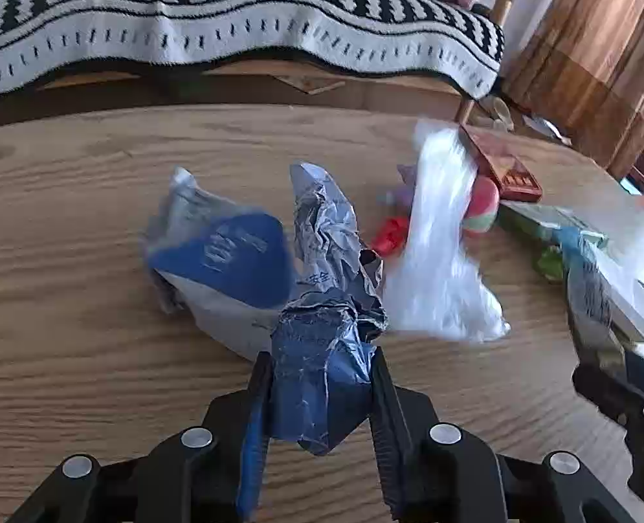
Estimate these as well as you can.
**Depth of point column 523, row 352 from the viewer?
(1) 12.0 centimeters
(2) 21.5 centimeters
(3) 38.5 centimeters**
(2)

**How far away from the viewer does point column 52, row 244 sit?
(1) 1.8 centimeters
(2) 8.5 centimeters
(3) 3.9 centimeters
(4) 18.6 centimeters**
(4)

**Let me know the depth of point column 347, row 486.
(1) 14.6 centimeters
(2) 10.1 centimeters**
(1)

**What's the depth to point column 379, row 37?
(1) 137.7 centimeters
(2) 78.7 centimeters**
(2)

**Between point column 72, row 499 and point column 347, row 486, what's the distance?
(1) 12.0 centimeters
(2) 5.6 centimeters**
(1)

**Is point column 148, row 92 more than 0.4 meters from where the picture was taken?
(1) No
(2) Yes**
(2)

